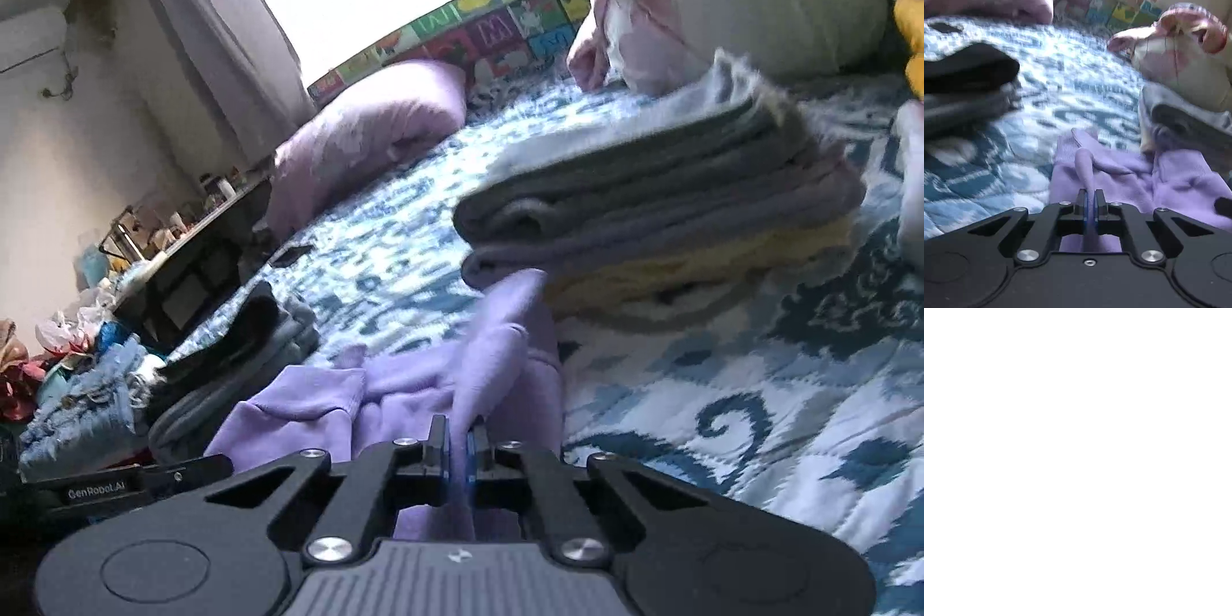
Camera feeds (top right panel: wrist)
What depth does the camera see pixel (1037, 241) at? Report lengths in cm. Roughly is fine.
About 7 cm
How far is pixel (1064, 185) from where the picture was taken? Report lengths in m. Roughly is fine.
About 0.22 m
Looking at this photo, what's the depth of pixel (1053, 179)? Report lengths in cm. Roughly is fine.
About 23 cm
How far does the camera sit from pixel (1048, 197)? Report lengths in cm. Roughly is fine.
About 22 cm
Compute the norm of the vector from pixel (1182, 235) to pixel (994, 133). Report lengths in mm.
About 253 mm
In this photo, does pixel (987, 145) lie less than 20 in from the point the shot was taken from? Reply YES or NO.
YES
